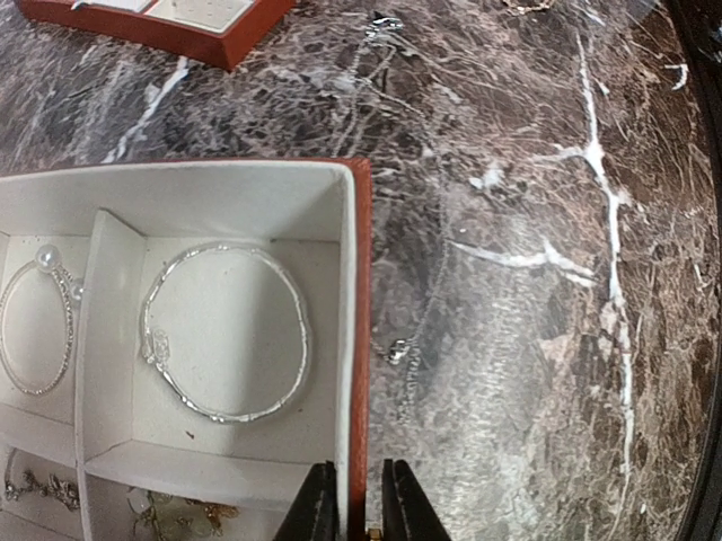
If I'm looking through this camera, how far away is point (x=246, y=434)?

The estimated depth of point (x=246, y=434) from the camera is 12.7 centimetres.

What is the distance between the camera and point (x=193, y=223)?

Seen from the camera, point (x=193, y=223) lies at a depth of 12.2 centimetres.

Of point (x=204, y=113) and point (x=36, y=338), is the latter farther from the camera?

No

